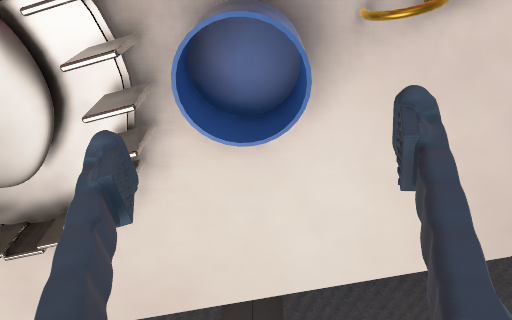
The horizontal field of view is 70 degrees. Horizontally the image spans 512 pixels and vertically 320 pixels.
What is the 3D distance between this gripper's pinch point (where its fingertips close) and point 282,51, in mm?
115

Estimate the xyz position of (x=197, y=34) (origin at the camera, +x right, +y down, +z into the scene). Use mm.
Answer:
(-42, -90, 261)

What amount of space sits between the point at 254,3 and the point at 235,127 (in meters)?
0.09

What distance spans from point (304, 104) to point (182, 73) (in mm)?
87

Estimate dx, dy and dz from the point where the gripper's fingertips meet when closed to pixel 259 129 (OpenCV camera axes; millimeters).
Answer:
(2, -12, 93)

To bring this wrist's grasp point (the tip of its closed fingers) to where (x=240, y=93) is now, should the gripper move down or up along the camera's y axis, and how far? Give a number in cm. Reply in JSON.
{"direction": "up", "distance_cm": 4.1}

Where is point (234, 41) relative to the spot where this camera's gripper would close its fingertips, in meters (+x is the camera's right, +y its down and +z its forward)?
(-0.016, -0.075, 0.087)

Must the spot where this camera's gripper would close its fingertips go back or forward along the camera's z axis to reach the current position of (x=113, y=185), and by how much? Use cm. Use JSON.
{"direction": "back", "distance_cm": 3.2}

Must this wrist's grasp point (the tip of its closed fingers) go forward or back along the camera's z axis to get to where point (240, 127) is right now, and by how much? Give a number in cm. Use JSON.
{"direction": "forward", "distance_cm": 10.0}

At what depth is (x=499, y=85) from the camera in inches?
11.09

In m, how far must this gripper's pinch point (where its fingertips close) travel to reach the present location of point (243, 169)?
0.15

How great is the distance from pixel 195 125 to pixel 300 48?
86 mm

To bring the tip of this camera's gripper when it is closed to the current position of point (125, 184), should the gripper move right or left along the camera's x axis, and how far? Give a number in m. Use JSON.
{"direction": "left", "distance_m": 0.057}

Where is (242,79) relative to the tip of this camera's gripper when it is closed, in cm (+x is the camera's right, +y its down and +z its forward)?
(-1.1, -5.0, 10.2)

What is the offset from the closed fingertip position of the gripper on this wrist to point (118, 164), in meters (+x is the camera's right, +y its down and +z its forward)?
(-0.060, 0.013, -0.020)

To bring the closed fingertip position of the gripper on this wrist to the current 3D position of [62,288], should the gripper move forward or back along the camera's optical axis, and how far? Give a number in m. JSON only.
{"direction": "back", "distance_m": 0.079}

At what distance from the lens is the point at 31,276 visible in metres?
0.40

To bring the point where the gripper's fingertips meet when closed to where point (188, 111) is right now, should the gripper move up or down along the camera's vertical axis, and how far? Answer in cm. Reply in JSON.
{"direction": "up", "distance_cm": 2.2}

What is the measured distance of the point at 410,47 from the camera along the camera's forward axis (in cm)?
26.7

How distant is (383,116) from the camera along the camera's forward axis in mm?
296
